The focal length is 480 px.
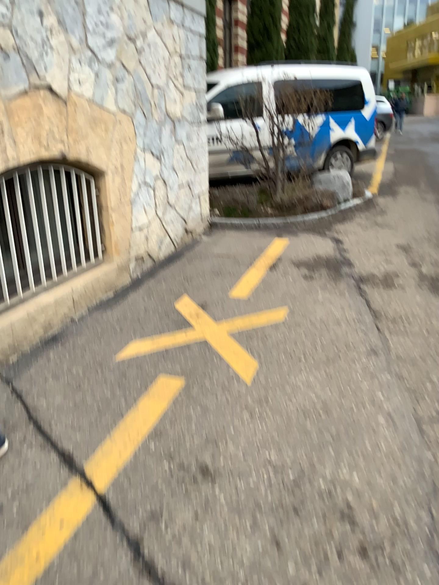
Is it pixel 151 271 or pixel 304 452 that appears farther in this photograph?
pixel 151 271

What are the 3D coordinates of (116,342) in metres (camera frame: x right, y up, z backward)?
(-0.63, -0.35, -2.99)

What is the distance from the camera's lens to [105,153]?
342cm

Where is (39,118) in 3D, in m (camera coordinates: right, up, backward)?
(-1.00, 0.93, -2.69)

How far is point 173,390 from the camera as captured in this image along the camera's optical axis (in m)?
2.50

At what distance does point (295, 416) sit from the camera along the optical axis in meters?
2.30

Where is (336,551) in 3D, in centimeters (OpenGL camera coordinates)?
(39, -87, -160)

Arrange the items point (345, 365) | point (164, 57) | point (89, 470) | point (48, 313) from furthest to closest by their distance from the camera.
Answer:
1. point (164, 57)
2. point (48, 313)
3. point (345, 365)
4. point (89, 470)

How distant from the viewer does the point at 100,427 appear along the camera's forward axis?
2.22m

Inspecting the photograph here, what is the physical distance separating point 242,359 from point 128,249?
1.61 metres

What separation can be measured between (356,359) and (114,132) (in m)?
2.29

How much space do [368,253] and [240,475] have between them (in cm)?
336

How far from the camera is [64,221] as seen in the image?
3162mm

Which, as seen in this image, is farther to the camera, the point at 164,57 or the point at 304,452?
the point at 164,57

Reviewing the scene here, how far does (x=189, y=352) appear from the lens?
9.39 ft

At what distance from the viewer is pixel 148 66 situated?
12.6 ft

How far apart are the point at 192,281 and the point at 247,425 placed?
2000 mm

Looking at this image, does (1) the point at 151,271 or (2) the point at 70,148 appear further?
(1) the point at 151,271

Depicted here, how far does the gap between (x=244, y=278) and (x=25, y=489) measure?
260cm

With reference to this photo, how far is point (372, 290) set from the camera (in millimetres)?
3852

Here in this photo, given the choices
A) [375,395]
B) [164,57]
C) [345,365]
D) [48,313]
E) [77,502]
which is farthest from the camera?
[164,57]

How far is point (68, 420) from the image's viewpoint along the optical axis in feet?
7.45

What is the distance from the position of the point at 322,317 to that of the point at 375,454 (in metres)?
1.42
